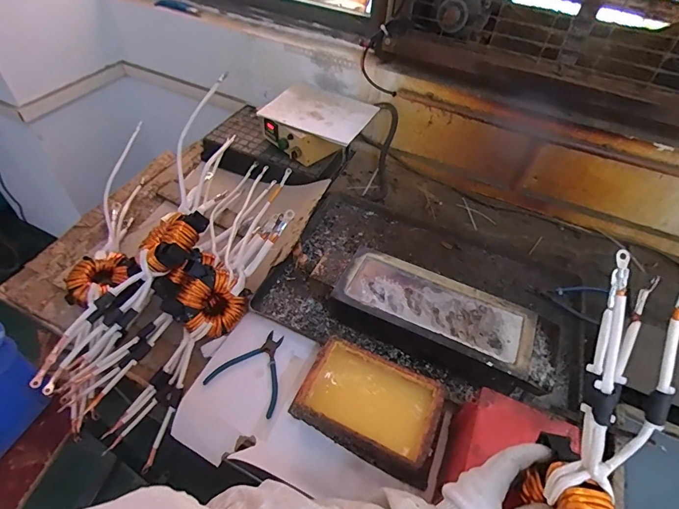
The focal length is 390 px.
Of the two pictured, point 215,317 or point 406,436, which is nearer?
point 406,436

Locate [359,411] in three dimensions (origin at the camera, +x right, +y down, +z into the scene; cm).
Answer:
(3.0, 23.9, 59.5)

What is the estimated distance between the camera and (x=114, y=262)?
2.555ft

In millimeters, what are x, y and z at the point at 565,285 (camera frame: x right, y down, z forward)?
(471, 65, 814)

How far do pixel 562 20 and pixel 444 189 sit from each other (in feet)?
1.407

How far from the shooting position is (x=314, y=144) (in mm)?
969

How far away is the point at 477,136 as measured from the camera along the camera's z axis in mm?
997

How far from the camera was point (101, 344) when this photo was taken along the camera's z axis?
2.115 feet

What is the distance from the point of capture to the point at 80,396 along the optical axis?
611 mm

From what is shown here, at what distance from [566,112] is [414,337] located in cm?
61.7

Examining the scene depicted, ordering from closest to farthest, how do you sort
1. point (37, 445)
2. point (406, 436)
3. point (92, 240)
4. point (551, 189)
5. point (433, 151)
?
1. point (406, 436)
2. point (37, 445)
3. point (92, 240)
4. point (551, 189)
5. point (433, 151)

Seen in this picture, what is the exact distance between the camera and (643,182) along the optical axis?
0.886 metres

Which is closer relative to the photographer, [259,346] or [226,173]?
[259,346]

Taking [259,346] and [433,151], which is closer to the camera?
[259,346]

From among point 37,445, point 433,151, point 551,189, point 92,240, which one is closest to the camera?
point 37,445

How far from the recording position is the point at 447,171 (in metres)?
1.096

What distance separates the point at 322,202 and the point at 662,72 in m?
0.735

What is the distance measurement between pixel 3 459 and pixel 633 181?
4.479 ft

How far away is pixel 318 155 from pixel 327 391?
60.6 centimetres

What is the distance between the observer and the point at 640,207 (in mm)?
923

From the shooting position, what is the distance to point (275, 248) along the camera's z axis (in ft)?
2.692

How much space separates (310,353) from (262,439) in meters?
0.160

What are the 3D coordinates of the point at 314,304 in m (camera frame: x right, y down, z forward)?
(-0.050, 0.099, 0.769)
